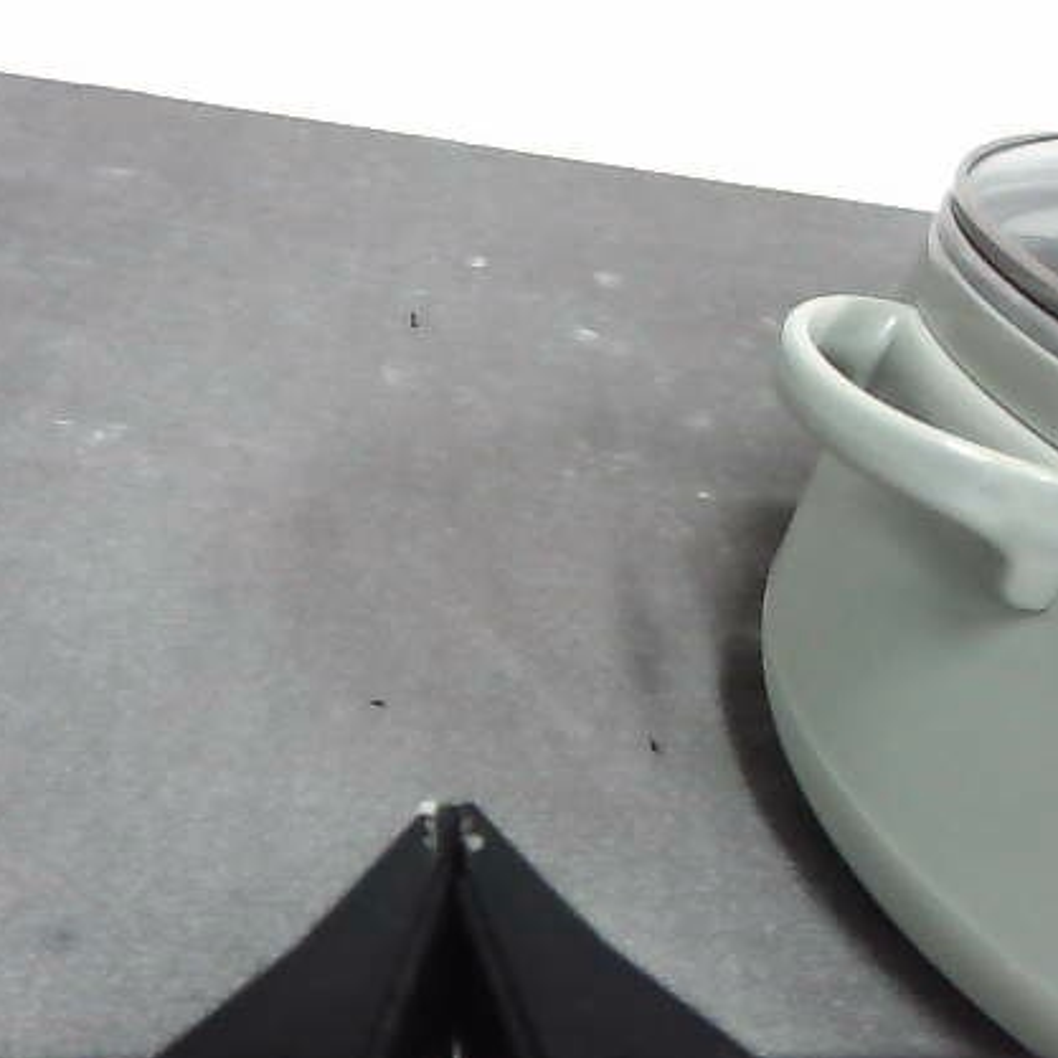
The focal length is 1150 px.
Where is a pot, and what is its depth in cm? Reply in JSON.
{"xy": [1003, 597], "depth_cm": 19.2}
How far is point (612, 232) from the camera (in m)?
0.62
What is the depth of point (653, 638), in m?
0.33
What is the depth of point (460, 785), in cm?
27.6
